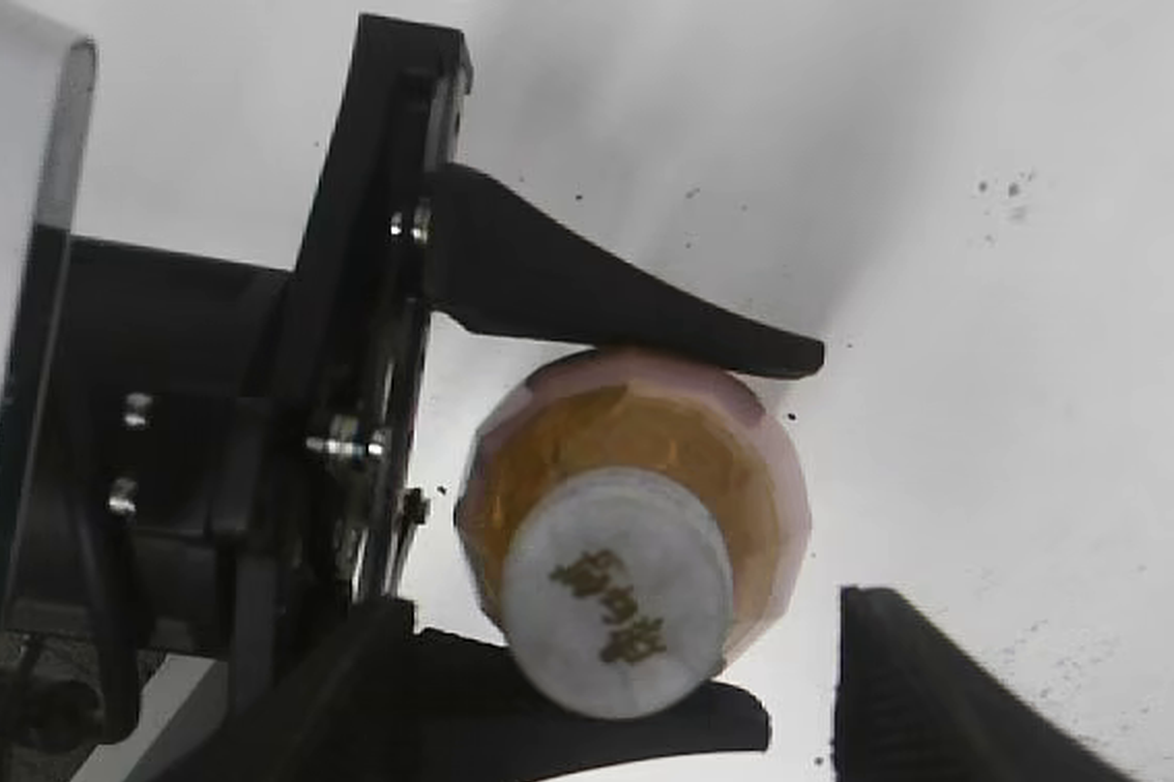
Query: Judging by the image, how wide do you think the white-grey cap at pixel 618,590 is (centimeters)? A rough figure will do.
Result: 3 cm
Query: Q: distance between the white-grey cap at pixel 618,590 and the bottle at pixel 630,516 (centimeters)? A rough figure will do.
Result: 1 cm
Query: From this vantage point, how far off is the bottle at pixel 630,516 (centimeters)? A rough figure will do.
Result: 12 cm
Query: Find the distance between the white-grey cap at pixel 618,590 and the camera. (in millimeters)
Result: 122 mm
